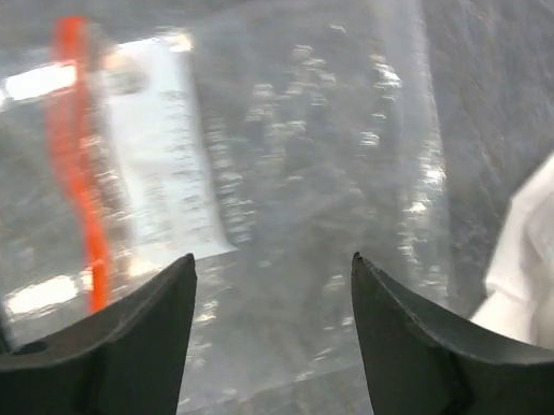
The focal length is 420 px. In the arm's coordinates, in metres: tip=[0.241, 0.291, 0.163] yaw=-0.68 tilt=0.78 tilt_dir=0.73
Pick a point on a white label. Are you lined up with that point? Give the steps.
White label: at (162, 160)
Spot straight below the gripper: (241, 218)
Gap right in the picture ≈ -0.052 m
Gap up in the picture ≈ 0.040 m
Picture right, in the arm's axes = (cos(yaw), sin(yaw)) = (cos(-0.68), sin(-0.68)) = (0.778, -0.629)
Picture up, in the arm's axes = (-sin(yaw), cos(yaw)) = (0.629, 0.778)
Move = gap right × picture right + gap up × picture up = -0.052 × (0.778, -0.629) + 0.040 × (0.629, 0.778) = (-0.015, 0.064) m
Target = tip + move = (0.241, 0.291) + (-0.015, 0.064) = (0.226, 0.355) m
Distance to move = √((-0.015)² + 0.064²) = 0.066 m
Lined up (within 0.02 m)? 0.066 ≥ 0.02, so no
